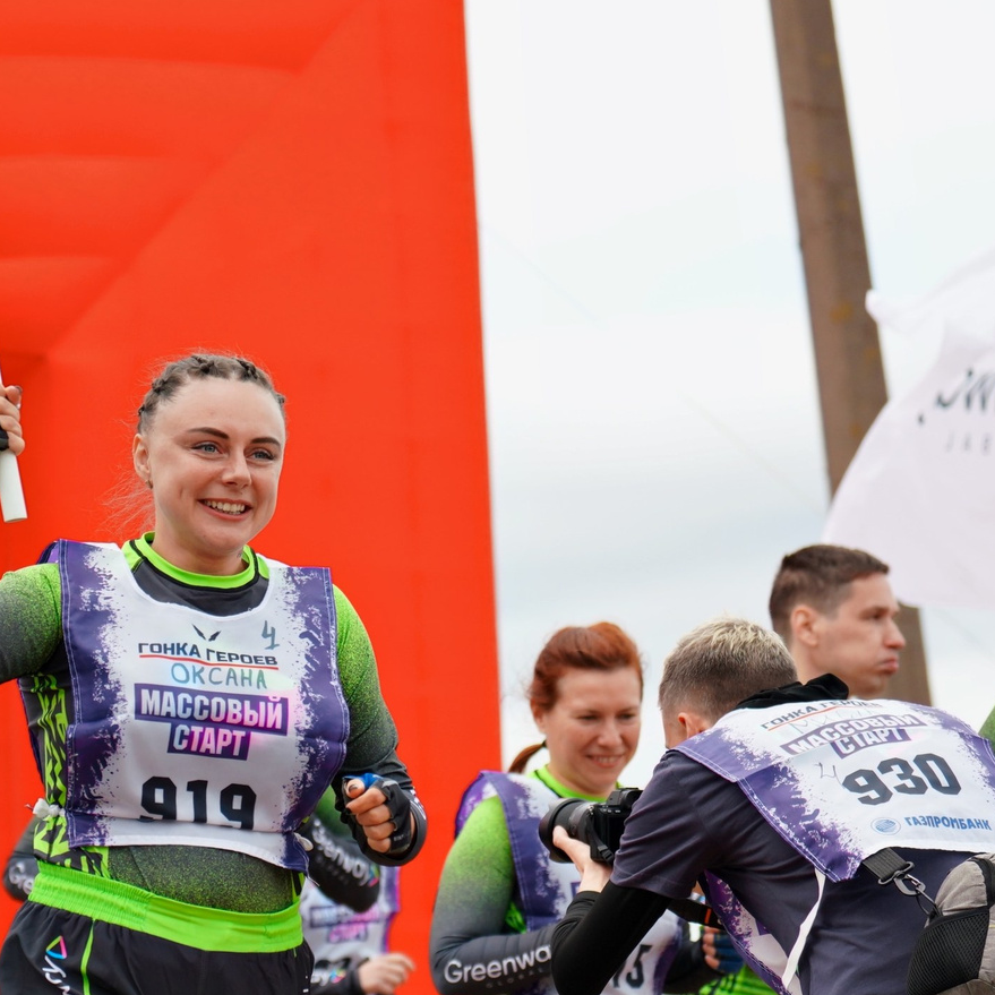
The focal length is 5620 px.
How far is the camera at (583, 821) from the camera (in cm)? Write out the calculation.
Edge pixels: (541, 841), (640, 790)
True span ≈ 13.7 cm
Span in the image = sqrt((640 - 541)^2 + (841 - 790)^2) = 111 px
Depth = focal length * true span / span in the image = 5620 * 13.7 / 111 = 693.6 cm
